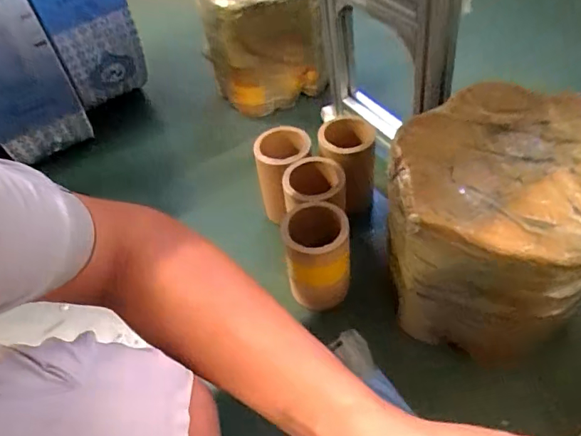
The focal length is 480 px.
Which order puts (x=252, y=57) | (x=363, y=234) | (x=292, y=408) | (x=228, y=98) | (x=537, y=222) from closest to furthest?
(x=292, y=408), (x=537, y=222), (x=363, y=234), (x=252, y=57), (x=228, y=98)

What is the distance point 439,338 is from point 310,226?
0.238 m

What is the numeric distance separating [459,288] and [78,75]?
85.7 cm

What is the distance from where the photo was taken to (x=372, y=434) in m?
0.258

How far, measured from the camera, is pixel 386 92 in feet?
3.919

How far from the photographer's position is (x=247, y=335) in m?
0.321

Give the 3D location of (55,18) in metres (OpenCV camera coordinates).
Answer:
(-0.437, -0.370, 0.893)

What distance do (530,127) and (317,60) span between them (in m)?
0.585

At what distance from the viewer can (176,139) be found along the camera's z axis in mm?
1245

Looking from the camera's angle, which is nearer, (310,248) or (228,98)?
(310,248)

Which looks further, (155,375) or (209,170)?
(209,170)

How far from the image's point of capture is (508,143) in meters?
0.569

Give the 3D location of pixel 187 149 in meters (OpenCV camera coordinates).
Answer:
(-0.270, -0.179, 1.252)

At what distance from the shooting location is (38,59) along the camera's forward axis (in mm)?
805

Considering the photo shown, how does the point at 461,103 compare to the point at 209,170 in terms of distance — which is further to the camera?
the point at 209,170

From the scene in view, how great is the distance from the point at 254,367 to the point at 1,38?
75.5 cm

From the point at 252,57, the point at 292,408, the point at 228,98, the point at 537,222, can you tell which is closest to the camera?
the point at 292,408

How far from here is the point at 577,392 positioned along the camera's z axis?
0.652 m

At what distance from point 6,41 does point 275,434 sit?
0.750 m

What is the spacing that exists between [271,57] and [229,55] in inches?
3.80

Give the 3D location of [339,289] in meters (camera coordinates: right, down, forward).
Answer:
(0.075, 0.110, 0.727)

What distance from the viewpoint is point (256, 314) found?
33.0 centimetres

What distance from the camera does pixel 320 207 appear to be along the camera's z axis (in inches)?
27.17
